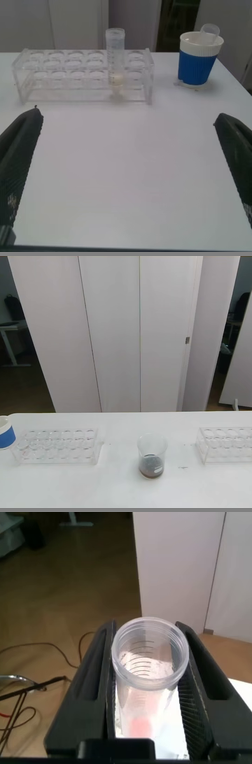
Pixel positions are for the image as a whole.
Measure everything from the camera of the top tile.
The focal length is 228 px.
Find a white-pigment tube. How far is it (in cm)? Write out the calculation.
Pixel: (115, 57)
Edges: (115, 28), (115, 96)
Span in the image = 96 - 28 = 68 px
True span ≈ 11.4 cm
Depth = focal length · true span / span in the image = 228 · 11.4 / 68 = 38.2 cm
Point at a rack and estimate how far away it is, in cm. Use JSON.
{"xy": [83, 73], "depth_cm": 39.2}
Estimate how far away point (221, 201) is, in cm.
25.8
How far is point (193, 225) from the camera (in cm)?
23.6
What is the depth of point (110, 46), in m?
0.365
